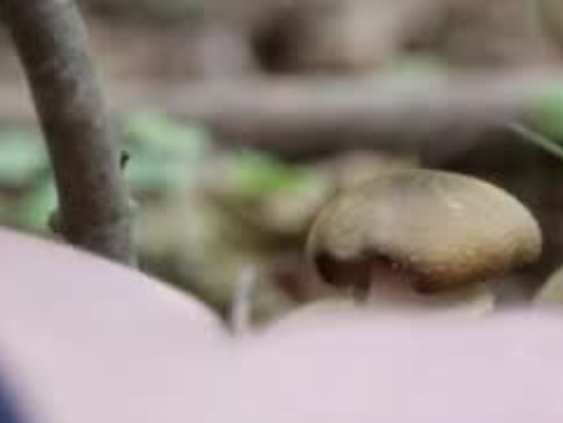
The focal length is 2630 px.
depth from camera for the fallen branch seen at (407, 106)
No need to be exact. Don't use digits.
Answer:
one hundred thirty-eight centimetres
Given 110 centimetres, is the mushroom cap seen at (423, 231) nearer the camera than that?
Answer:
yes
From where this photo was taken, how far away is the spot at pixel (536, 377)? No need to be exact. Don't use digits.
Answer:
forty-six centimetres
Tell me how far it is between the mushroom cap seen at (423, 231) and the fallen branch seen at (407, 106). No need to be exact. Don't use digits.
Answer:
seventy-three centimetres
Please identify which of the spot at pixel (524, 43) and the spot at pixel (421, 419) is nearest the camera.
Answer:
the spot at pixel (421, 419)
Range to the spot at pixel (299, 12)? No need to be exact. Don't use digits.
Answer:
one hundred sixty-three centimetres
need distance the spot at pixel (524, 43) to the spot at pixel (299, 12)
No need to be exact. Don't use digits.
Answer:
fourteen centimetres
